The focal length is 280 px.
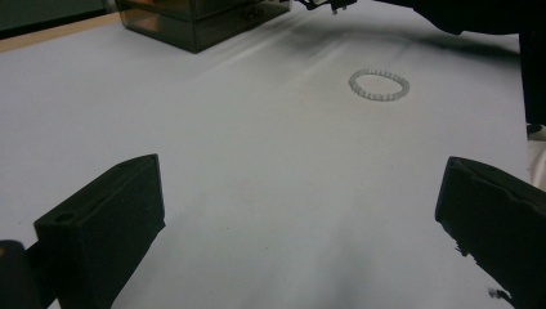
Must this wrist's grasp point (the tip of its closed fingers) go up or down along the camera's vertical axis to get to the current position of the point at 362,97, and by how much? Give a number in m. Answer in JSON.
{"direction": "up", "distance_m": 0.065}

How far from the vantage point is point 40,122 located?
22.4 centimetres

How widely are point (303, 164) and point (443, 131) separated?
0.14m

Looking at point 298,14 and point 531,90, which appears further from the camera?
point 298,14

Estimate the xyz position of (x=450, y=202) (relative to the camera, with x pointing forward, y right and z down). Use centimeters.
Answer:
(8.4, 5.4, 1.5)

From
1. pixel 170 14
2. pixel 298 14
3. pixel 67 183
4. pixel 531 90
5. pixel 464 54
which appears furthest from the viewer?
pixel 298 14

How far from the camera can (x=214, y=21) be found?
1.096 ft

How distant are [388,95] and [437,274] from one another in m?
0.19

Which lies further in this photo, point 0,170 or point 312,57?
point 312,57

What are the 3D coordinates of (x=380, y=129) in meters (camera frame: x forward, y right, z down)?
(0.243, 0.093, -0.022)

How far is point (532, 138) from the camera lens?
9.98 inches

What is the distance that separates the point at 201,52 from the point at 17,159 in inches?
8.37

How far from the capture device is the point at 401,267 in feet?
0.50

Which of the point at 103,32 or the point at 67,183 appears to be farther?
the point at 103,32

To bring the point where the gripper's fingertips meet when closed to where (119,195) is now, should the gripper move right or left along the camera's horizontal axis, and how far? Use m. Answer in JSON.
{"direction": "left", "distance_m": 0.047}

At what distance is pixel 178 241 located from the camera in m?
0.16

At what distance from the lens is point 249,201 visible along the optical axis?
0.587 ft

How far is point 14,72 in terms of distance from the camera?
0.28 metres

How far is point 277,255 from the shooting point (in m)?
0.15

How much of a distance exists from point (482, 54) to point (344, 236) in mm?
380

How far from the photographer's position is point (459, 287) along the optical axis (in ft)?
0.48

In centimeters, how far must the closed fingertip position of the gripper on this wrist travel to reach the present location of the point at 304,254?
6.4

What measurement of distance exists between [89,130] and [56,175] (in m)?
0.05

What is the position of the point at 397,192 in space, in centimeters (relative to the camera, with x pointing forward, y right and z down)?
(19.2, 8.5, 2.6)

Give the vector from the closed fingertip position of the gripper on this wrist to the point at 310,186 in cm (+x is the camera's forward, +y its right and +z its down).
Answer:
(7.8, 1.6, 1.4)

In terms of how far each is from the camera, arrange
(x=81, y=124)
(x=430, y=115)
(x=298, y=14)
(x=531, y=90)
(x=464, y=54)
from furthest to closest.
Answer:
1. (x=298, y=14)
2. (x=464, y=54)
3. (x=531, y=90)
4. (x=430, y=115)
5. (x=81, y=124)

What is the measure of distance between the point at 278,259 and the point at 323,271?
25 millimetres
